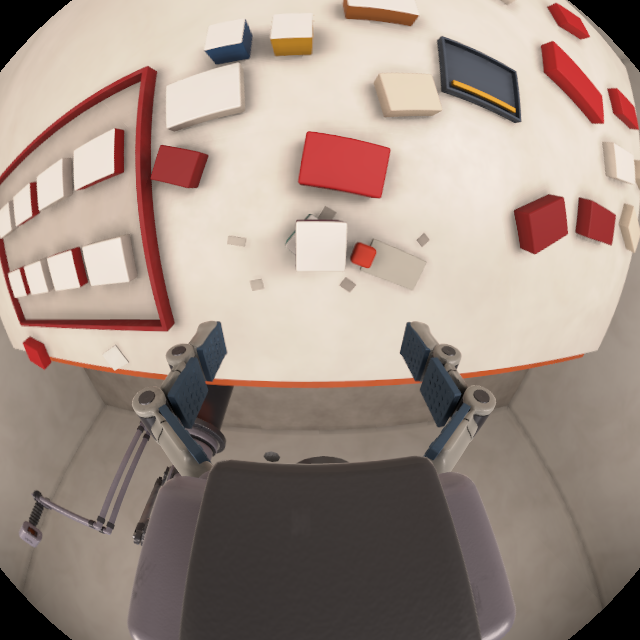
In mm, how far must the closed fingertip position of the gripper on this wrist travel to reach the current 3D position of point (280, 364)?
385

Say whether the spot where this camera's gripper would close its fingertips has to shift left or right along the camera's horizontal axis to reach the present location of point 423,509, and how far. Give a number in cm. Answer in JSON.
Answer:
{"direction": "right", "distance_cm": 1.6}

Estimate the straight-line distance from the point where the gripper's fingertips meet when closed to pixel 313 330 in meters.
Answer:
0.329

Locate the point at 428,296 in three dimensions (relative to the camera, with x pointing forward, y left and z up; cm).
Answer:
(44.1, -21.1, 4.6)

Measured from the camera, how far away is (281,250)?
0.391 metres

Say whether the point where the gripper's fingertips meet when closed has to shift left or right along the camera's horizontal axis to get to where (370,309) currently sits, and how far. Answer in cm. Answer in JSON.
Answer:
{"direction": "right", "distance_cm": 9.8}

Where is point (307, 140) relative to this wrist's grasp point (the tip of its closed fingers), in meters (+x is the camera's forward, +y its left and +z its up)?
(0.126, 0.013, 0.251)

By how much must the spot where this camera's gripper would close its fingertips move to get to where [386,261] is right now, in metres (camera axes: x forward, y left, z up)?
(0.258, -0.117, 0.110)

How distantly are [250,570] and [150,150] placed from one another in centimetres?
50.5

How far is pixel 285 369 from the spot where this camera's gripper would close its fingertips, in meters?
0.393

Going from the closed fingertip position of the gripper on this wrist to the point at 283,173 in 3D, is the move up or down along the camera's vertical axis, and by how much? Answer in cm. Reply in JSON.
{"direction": "up", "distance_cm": 23.7}

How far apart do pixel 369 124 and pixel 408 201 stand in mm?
144

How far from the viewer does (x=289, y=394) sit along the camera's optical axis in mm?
1726

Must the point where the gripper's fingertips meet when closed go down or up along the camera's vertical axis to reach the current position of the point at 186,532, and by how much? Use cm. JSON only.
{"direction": "down", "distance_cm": 3.1}

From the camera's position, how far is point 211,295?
1.392ft

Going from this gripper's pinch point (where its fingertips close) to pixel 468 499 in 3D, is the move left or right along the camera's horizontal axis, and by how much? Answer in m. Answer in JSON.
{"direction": "right", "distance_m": 0.036}

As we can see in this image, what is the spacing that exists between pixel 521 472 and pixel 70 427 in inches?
164.20

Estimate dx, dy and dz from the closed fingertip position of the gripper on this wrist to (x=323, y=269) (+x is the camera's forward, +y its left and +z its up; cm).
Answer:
(14.4, -0.8, 7.0)

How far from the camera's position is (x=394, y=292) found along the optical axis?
43.5 centimetres

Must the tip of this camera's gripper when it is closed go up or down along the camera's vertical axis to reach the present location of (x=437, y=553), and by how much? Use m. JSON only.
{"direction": "down", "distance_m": 0.015}
